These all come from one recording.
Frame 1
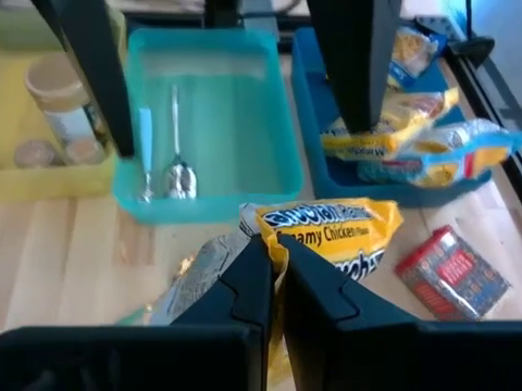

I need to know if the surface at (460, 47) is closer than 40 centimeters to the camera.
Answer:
no
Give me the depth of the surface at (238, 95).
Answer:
~49.5 centimeters
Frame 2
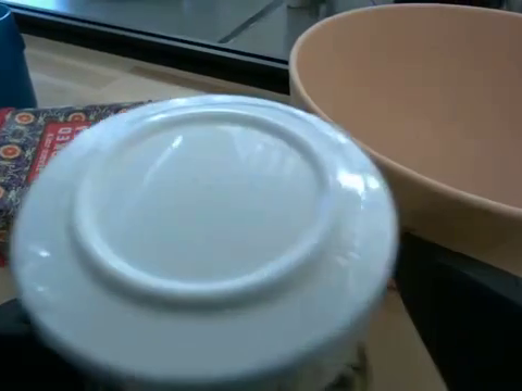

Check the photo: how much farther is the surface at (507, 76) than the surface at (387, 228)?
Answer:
~13.2 centimeters
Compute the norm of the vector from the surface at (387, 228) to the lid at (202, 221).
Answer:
~2.1 centimeters
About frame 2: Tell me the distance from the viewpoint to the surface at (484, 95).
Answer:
~18.0 centimeters
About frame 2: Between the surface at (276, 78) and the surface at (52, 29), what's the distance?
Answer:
~22.0 centimeters
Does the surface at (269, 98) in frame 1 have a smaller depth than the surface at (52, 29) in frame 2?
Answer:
no
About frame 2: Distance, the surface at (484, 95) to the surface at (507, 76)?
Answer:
~1.2 centimeters
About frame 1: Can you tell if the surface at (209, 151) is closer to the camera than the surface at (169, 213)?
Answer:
no
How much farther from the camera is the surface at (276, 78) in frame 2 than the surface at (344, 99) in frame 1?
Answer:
12.7 centimeters
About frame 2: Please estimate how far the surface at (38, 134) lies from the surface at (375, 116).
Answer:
~16.4 centimeters
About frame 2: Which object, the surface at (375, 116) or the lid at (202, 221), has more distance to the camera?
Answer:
the surface at (375, 116)
